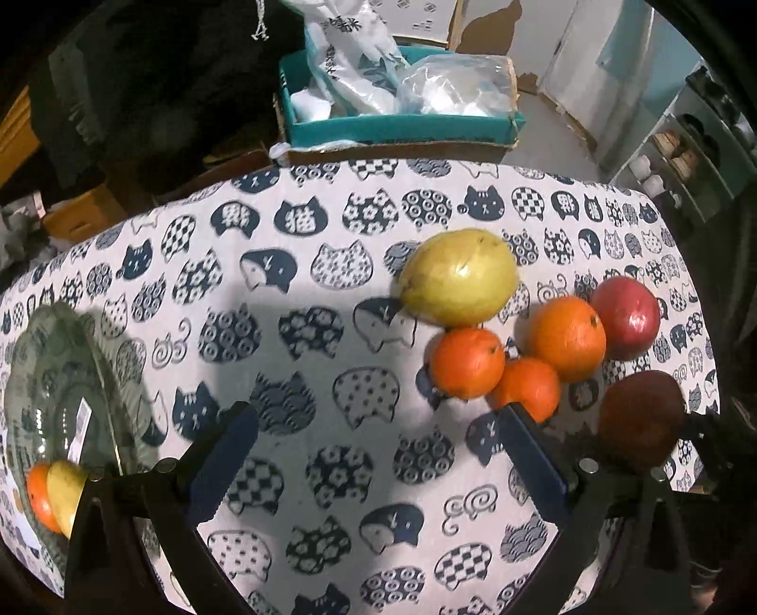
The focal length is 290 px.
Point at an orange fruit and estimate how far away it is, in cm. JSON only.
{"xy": [466, 364], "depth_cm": 15.0}
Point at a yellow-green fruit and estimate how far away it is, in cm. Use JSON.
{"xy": [461, 276], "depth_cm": 14.3}
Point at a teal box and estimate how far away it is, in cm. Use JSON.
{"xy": [364, 129], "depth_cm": 29.5}
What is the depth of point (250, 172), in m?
0.500
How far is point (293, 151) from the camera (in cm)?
30.0
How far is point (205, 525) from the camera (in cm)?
11.4
